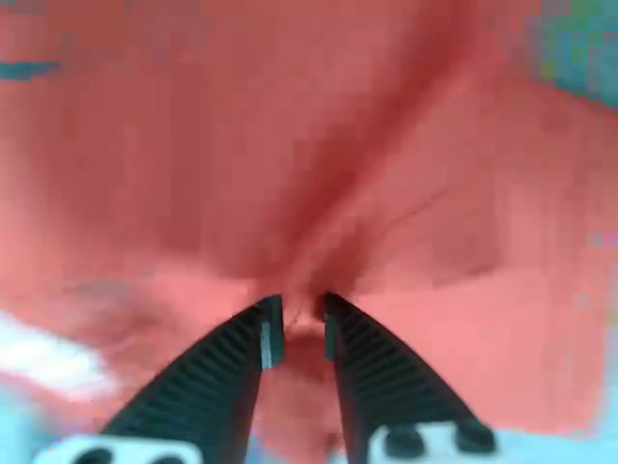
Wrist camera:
<question>Give the 3D distance separating pixel x=556, y=152 and the red shirt at x=290, y=145. Use cm. Round it.</question>
<answer>8</answer>
<question>Is pixel x=139, y=286 farther from the camera than pixel x=154, y=55, or is it the other way around?</question>
<answer>pixel x=139, y=286</answer>
<question>how far away is the red shirt at x=290, y=145 from the camera in this shot
Use cm. Round it.</question>
<answer>12</answer>
<question>Checking: how far is pixel x=434, y=170 from pixel x=154, y=55 in cm? Round it.</question>
<answer>8</answer>
<question>Is pixel x=450, y=17 out past 6cm from the camera? Return a boolean.</question>
<answer>True</answer>
<question>Estimate how far from the lens pixel x=97, y=304 is. Use cm. Round it.</question>
<answer>14</answer>
